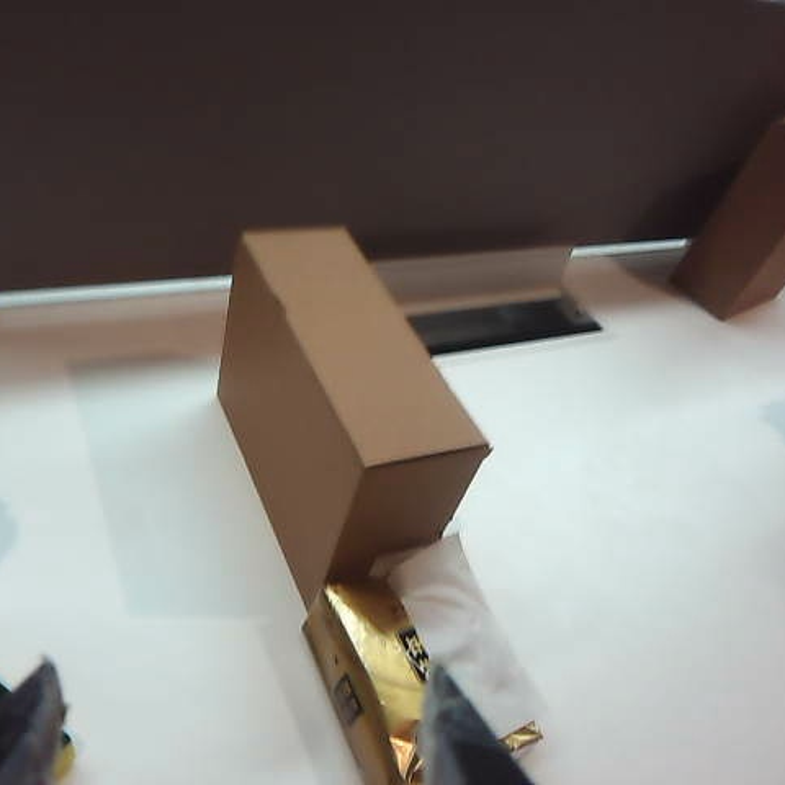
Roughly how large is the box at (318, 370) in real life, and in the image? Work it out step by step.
True span ~ 25.8 cm
Opposite edges: (249, 233), (407, 545)
Apparent span = sqrt((407 - 249)**2 + (545 - 233)**2) = 350 px
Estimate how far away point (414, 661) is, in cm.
46.6
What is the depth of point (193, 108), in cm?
61.5
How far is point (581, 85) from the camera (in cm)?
78.0
